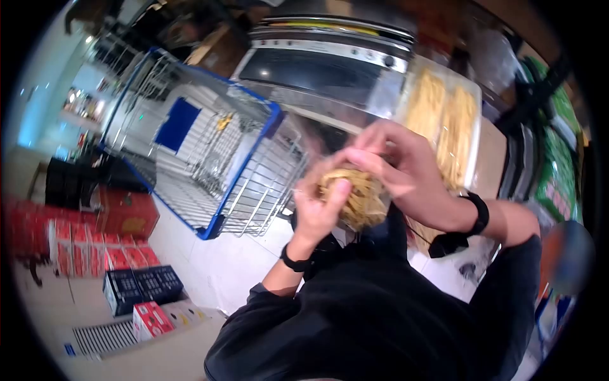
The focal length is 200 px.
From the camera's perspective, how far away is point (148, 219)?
1.539 metres

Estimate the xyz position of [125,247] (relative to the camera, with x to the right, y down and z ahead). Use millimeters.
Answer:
(-1702, 552, 1286)

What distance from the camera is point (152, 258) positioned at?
153.5cm

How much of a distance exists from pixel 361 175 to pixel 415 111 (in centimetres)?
30.6

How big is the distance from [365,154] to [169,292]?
5.967 feet

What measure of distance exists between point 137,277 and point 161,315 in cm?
39.7

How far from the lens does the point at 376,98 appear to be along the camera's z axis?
37.5 centimetres

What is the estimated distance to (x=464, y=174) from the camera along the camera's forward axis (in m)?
0.343

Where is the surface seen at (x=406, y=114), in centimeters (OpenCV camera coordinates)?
(27.3, -19.4, 41.2)

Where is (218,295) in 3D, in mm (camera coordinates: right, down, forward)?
(-661, 866, 1355)

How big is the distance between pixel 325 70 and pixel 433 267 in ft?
4.070

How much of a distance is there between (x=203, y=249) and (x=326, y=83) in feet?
4.995

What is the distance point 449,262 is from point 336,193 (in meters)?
1.261

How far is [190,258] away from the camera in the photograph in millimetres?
1472

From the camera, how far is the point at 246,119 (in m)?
0.932

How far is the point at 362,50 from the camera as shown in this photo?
1.246 ft

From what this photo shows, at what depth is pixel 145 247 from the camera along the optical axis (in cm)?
158.2

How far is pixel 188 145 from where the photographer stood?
90.2cm
